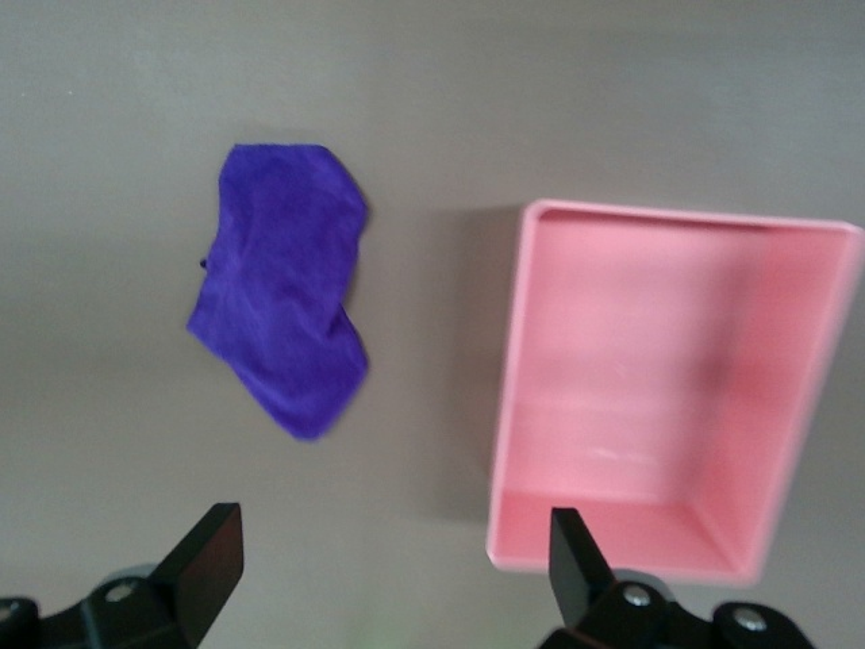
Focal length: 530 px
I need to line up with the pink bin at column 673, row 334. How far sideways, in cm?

24.0 centimetres right.

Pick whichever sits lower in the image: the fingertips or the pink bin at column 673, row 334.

The fingertips.

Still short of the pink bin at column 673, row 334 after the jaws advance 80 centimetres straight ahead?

No.

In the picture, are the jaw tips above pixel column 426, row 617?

Yes.

